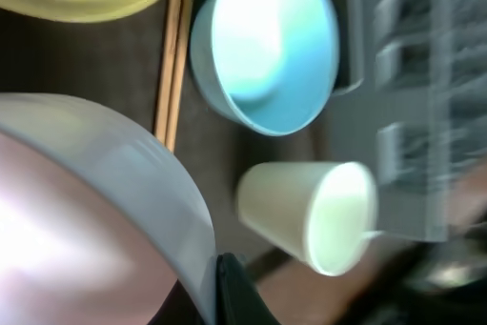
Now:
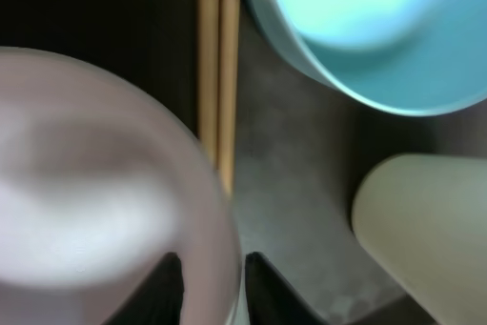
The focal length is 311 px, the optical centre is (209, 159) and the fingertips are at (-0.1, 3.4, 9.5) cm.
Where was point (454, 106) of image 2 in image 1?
[293, 129]
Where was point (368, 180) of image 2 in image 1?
[245, 175]
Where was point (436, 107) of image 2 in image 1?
[286, 129]
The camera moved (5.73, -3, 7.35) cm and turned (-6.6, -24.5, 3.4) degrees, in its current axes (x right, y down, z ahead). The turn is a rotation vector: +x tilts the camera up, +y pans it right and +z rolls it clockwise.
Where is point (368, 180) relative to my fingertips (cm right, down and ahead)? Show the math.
In image 1: (245, 175)
Lens distortion: small
Corrected for the turn = (245, 175) rotated by (6.6, 24.5, -3.4) degrees = (397, 131)
Shift in y = 131 - 180 = -49 px
Pixels from centre = 131 - 159 = -28 px
Depth = (focal length · move down - pixels from centre · move ahead) / shift = (311 · (-3) - (-28) · 7.35) / (-49) = (-933 - (-205.8)) / (-49) = -727.2 / (-49) = 14.8 cm
Right of the camera = (x - centre x) · depth / focal length = (368 - 209) · 14.8 / 311 = 7.6 cm
Down from the camera = (y - centre y) · depth / focal length = (180 - 159) · 14.8 / 311 = 1.0 cm
Offset = (right, down, depth) - fingertips = (7.6, 1.0, 14.8) - (-0.1, 3.4, 9.5) = (7.7, -2.4, 5.3) cm
Would closing now pinch that exact spot? no
